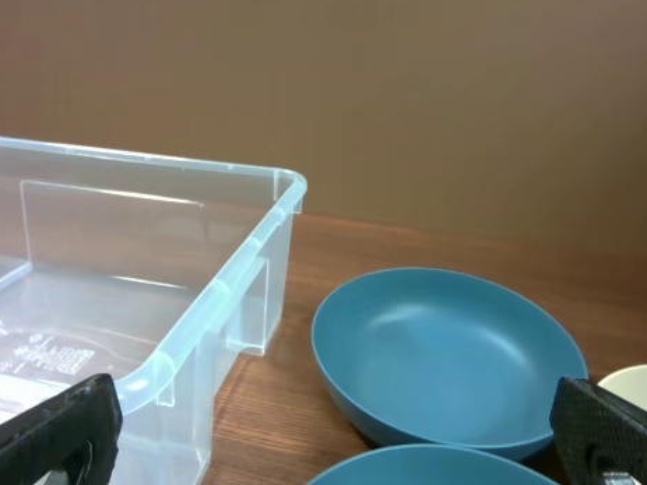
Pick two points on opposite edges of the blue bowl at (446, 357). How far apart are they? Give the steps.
True size: about 19.9 cm
Opposite edges: (313, 346), (585, 376)
Size in the image = sqrt((585 - 313)^2 + (376 - 346)^2) = 274 px
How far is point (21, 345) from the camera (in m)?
0.367
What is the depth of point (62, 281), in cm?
45.4
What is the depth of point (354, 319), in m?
0.402
